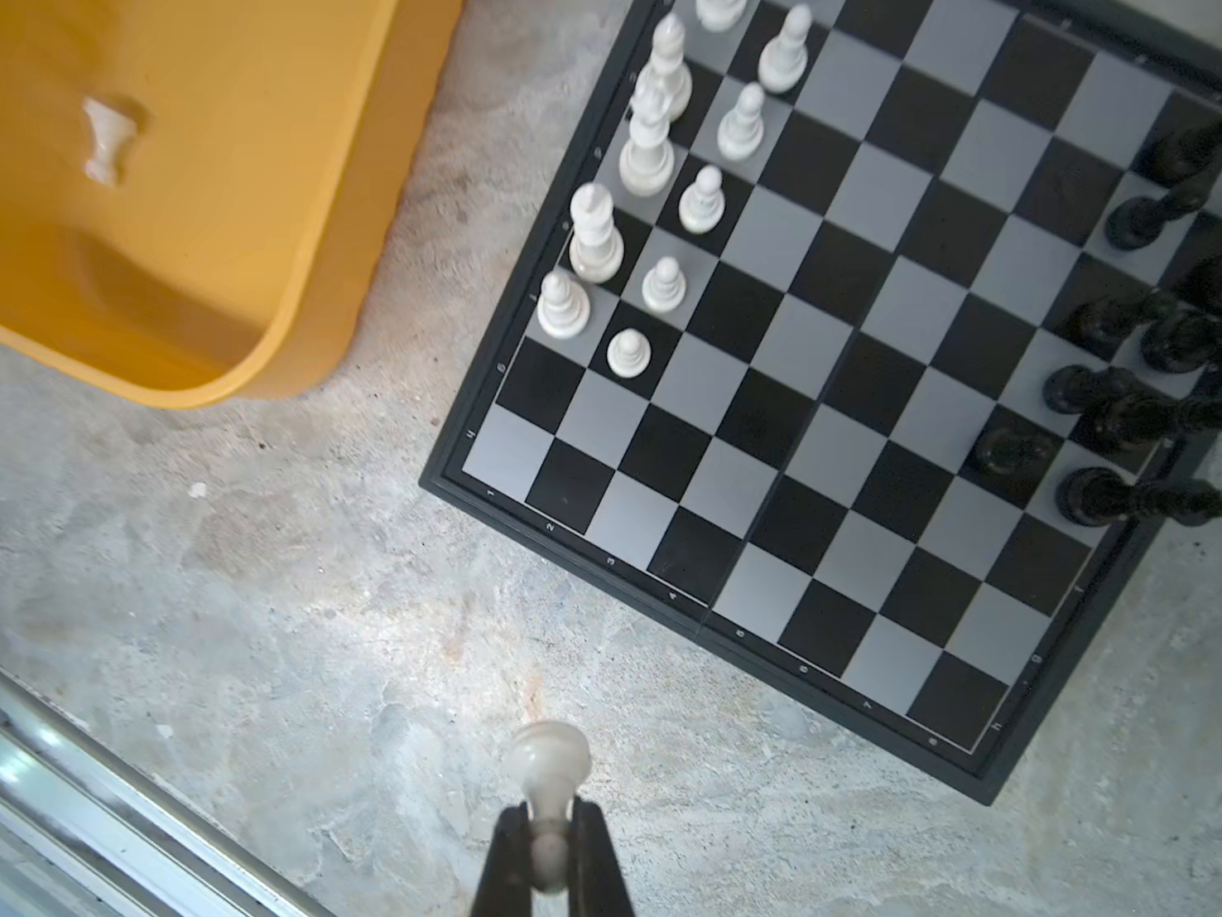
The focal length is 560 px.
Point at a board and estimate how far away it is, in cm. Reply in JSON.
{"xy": [761, 487], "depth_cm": 21.3}
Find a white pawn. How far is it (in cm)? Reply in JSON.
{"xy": [739, 135], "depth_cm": 19.7}
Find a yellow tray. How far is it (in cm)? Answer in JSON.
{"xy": [181, 287], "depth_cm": 25.2}
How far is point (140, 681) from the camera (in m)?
0.272
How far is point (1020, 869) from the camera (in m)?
0.233
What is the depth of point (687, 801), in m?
0.247
